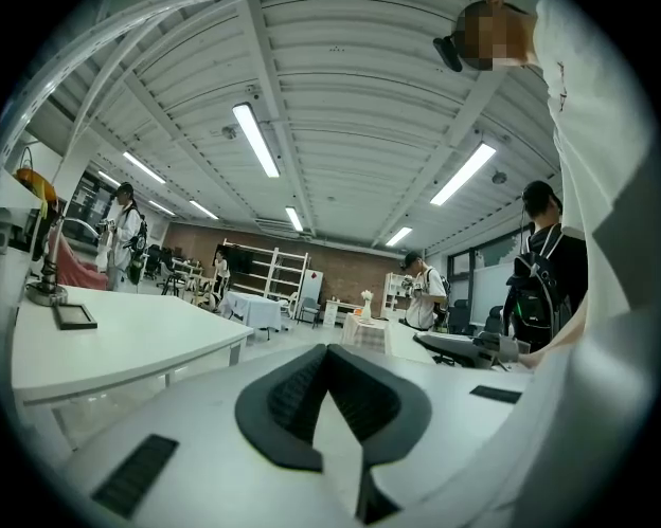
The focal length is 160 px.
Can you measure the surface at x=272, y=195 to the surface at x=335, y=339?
~3.5 m
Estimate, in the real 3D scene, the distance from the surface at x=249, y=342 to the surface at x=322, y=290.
~2.8 m
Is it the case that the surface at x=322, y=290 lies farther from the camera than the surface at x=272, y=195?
yep
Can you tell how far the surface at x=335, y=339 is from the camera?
~3.3 m
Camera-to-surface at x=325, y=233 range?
~4.9 m
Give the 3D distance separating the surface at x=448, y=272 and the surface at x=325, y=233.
~3.9 m
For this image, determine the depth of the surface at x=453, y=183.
~1.6 m
